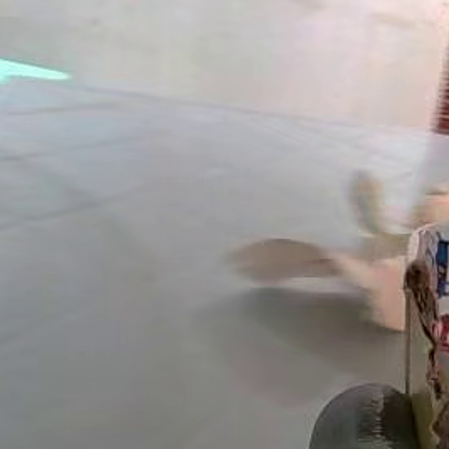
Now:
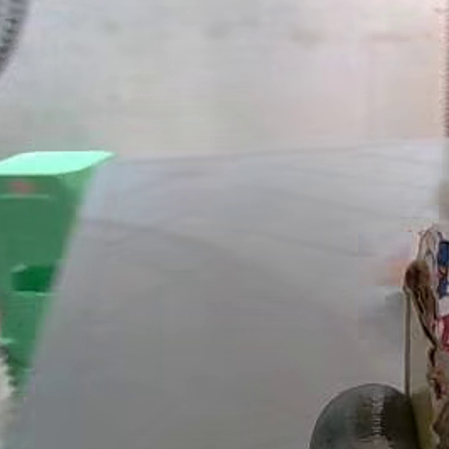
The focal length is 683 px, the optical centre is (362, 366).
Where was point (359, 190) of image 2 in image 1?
[294, 165]
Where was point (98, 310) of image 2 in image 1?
out of view
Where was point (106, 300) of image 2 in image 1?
out of view
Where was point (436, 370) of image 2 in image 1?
on the gripper
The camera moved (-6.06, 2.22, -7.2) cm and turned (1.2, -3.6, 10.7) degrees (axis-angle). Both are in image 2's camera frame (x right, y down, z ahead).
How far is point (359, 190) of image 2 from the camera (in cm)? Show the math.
Match in image 1: (294, 165)
Lens distortion: small
With the camera's turn undone = (294, 165) rotated by (-1.2, 3.6, -10.7) degrees = (303, 193)
Parallax in x = 303 - 359 = -56 px
Pixels from centre = 303 - 362 = -59 px
Depth = (focal length · move right - pixels from centre · move ahead) / parallax = (683 · (-6.06) - (-59) · (-7.2)) / (-56) = (-4138.98 - 424.8) / (-56) = -4563.78 / (-56) = 81.5 cm
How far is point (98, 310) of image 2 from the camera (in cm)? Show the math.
Match in image 1: out of view, so can't triangulate
Estimated depth ≈ 49.3 cm
